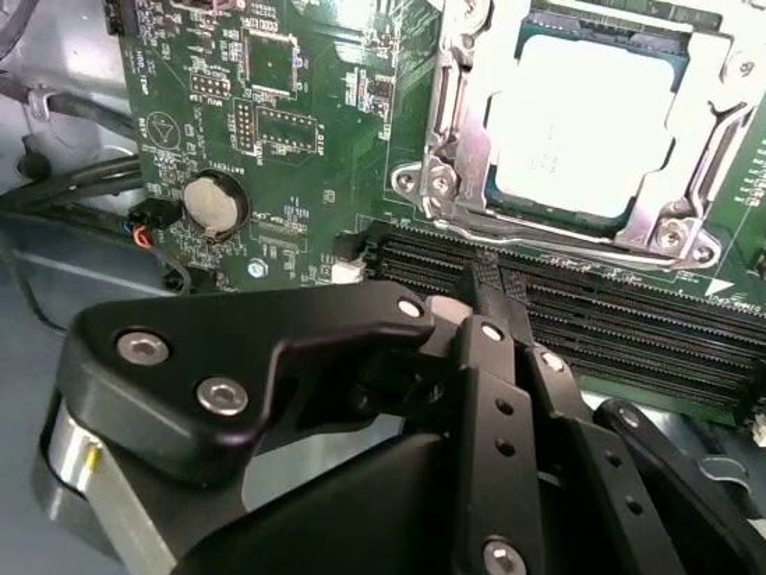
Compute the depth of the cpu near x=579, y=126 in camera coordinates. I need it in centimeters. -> 14.7 centimeters
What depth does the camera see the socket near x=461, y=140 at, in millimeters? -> 157 millimeters
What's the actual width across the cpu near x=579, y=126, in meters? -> 0.048 meters
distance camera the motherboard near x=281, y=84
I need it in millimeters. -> 166 millimeters
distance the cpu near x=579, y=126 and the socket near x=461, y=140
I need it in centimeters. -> 3.3 centimeters
